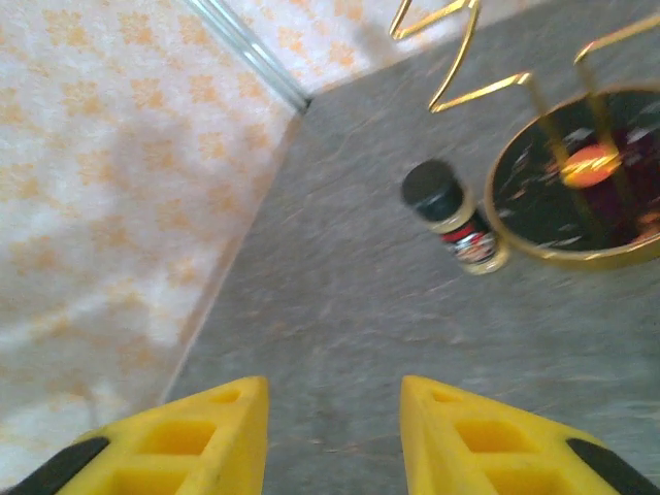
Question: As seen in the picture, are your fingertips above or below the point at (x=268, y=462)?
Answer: above

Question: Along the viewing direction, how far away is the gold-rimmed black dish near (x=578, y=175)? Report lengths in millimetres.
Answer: 296 mm

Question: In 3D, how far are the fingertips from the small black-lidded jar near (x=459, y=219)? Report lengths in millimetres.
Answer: 217 mm

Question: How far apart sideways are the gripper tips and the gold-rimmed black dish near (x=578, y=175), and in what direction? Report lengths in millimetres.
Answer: right 180 mm

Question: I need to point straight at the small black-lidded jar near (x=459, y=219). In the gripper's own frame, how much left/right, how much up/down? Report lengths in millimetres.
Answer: right 88 mm, down 36 mm

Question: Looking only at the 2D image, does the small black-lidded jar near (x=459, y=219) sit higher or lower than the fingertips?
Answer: higher

